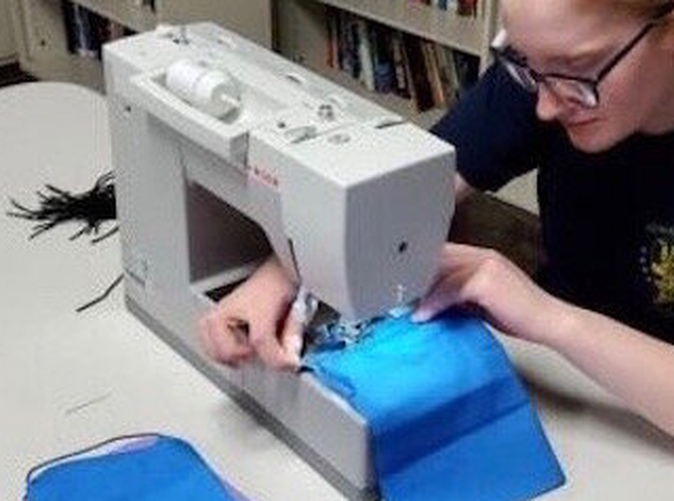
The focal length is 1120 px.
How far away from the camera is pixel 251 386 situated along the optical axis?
1051 millimetres

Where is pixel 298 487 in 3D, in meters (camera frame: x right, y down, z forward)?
(-0.03, 0.21, 0.98)

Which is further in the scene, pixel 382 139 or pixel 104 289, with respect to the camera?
pixel 104 289

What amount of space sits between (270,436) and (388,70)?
252cm

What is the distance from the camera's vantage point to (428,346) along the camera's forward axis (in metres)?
1.00

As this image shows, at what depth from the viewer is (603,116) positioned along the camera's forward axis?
103 centimetres

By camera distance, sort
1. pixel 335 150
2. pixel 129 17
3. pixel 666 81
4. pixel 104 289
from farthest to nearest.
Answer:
pixel 129 17 > pixel 104 289 > pixel 666 81 > pixel 335 150

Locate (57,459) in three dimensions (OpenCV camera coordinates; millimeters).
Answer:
(-248, 187, 1009)

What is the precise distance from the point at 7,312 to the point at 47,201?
240 millimetres

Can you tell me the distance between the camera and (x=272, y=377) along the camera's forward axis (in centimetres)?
101

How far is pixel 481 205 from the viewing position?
10.0 feet

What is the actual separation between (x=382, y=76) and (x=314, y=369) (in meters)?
2.58

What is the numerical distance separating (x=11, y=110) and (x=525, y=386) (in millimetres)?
933

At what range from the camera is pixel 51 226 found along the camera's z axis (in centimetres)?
139

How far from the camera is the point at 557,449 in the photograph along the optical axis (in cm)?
102

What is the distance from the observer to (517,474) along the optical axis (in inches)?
38.2

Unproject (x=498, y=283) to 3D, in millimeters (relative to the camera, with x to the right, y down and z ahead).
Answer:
(149, 30, 1024)

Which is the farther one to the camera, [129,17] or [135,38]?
[129,17]

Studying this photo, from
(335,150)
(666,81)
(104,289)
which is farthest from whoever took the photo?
(104,289)

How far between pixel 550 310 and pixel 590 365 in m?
0.06

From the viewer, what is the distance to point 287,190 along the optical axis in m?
0.90

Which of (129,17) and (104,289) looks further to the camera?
(129,17)

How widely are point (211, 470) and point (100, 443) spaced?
0.39ft
